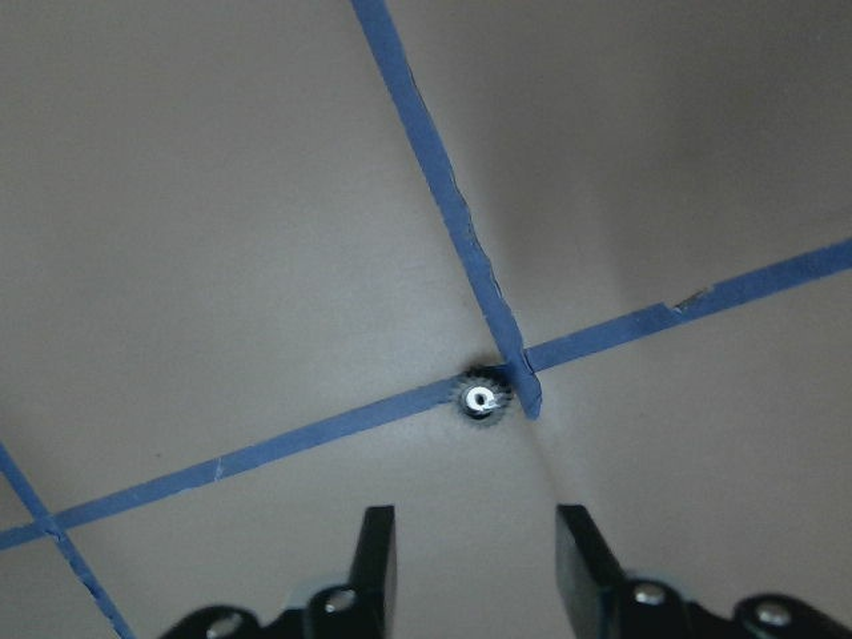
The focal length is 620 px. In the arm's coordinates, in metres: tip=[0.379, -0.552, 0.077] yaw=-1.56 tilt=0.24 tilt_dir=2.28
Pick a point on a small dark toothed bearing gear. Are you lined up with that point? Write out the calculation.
Small dark toothed bearing gear: pixel (483, 392)
Spot straight below the gripper: (498, 414)
Offset right in the picture ≈ -0.005 m
Offset up in the picture ≈ 0.010 m
Picture right, in the arm's axes = (cos(yaw), sin(yaw)) = (cos(-1.56), sin(-1.56)) = (0.011, -1.000)
Picture up, in the arm's axes = (-sin(yaw), cos(yaw)) = (1.000, 0.011)
Move = offset right × picture right + offset up × picture up = -0.005 × (0.011, -1.000) + 0.010 × (1.000, 0.011) = (0.010, 0.005) m
New position = tip + move = (0.379, -0.552) + (0.010, 0.005) = (0.389, -0.547) m
Distance to move = √(0.010² + 0.005²) = 0.011 m
Lined up (within 0.02 m)? 0.011 < 0.02, so yes
